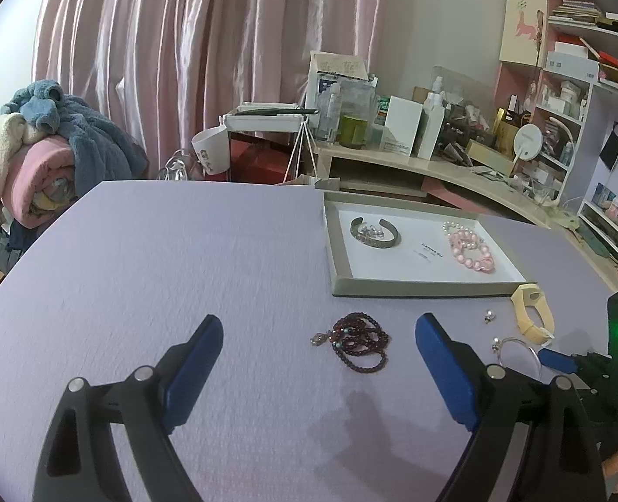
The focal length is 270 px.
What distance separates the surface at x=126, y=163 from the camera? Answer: Roughly 0.83 metres.
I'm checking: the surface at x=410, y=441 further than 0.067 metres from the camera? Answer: yes
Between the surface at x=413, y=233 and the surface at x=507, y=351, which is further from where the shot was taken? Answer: The surface at x=413, y=233 is the farther one.
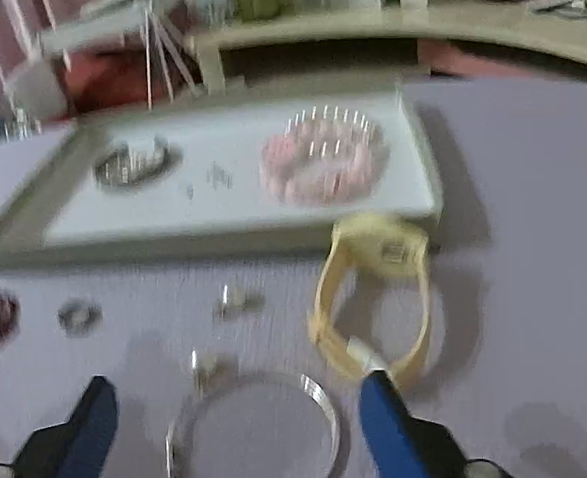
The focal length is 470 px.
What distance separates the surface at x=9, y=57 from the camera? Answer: Roughly 1.00 metres.
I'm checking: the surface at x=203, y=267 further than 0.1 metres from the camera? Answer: yes
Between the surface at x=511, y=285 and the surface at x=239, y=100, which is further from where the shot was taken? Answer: The surface at x=239, y=100 is the farther one.
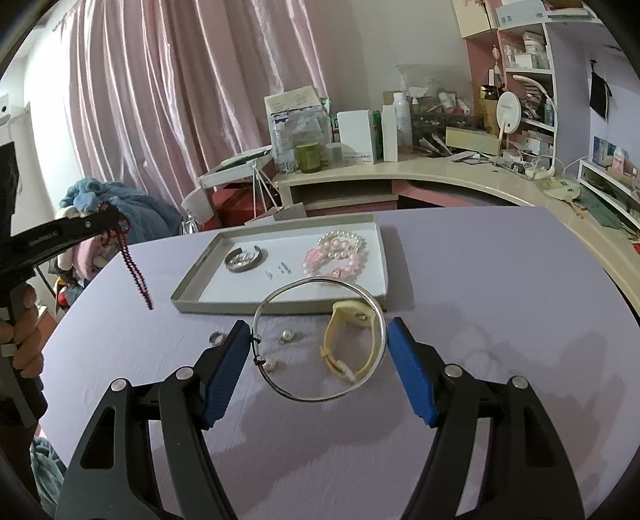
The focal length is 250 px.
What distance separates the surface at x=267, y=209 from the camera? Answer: Roughly 0.80 metres.
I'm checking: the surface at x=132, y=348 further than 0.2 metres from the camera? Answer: yes
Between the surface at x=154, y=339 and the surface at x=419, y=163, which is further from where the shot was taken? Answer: The surface at x=419, y=163 is the farther one.
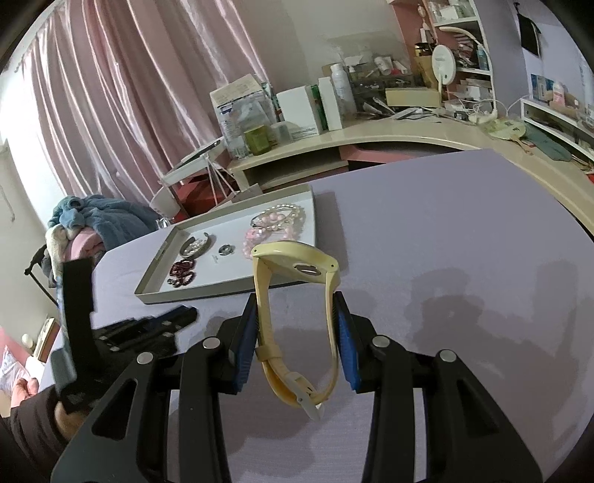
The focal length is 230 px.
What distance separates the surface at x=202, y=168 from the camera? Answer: Roughly 0.70 metres.
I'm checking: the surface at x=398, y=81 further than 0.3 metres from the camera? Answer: yes
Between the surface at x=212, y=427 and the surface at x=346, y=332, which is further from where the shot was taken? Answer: The surface at x=346, y=332 is the farther one.
